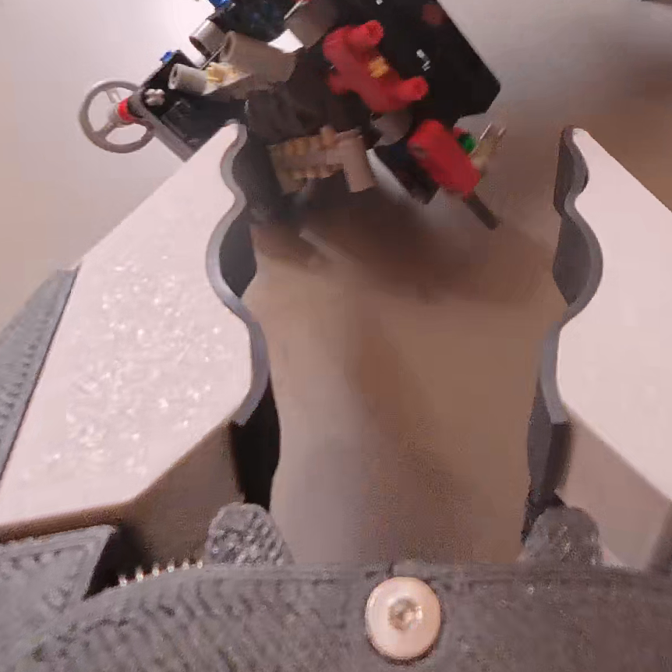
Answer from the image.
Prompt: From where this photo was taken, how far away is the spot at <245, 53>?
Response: 0.136 metres

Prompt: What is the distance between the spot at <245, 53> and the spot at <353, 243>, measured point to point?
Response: 0.079 metres

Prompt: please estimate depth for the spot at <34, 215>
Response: 0.222 metres

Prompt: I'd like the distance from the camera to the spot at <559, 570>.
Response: 0.060 metres

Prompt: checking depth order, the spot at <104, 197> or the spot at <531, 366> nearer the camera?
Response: the spot at <531, 366>

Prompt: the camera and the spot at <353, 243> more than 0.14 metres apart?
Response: yes

